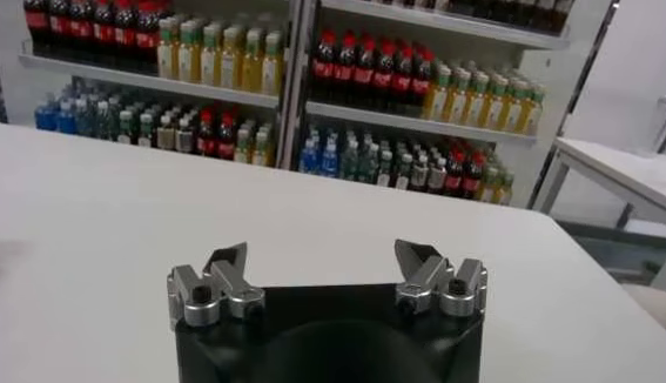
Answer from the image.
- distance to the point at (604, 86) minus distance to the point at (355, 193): 136.0 cm
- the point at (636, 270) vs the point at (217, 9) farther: The point at (636, 270)
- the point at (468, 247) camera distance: 53.4 cm
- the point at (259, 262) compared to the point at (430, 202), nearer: The point at (259, 262)
